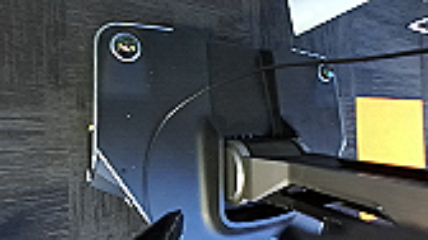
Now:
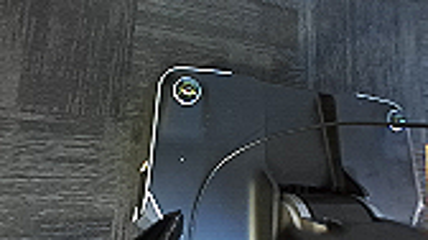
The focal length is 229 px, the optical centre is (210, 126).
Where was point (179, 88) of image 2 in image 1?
[117, 44]
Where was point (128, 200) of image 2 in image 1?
[82, 168]
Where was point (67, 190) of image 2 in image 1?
[11, 164]
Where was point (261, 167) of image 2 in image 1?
[207, 118]
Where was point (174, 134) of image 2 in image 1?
[117, 91]
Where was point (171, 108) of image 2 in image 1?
[111, 65]
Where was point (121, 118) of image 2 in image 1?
[61, 85]
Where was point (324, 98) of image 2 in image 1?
[265, 54]
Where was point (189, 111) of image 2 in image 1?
[131, 67]
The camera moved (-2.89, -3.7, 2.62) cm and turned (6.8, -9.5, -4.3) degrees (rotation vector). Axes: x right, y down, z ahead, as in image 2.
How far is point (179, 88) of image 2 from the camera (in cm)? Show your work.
Same point in image 1: (117, 44)
Lens distortion: small
Without the rotation = (117, 44) rotated by (-6.8, 9.5, 4.3) degrees = (166, 72)
Shift in y = 72 - 88 = -16 px
Pixels from centre = 72 - 126 = -54 px
Depth = (focal length * move down - pixels from centre * move ahead) / shift = (229 * (-3.7) - (-54) * 2.62) / (-16) = (-847.3 - (-141.48)) / (-16) = -705.82 / (-16) = 44.1 cm
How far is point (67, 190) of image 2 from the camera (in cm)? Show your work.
Same point in image 1: (11, 164)
Lens distortion: small
Without the rotation = (11, 164) rotated by (-6.8, 9.5, 4.3) degrees = (63, 174)
Shift in y = 174 - 190 = -16 px
Pixels from centre = 174 - 126 = 48 px
Depth = (focal length * move down - pixels from centre * move ahead) / shift = (229 * (-3.7) - 48 * 2.62) / (-16) = (-847.3 - 125.76) / (-16) = -973.06 / (-16) = 60.8 cm
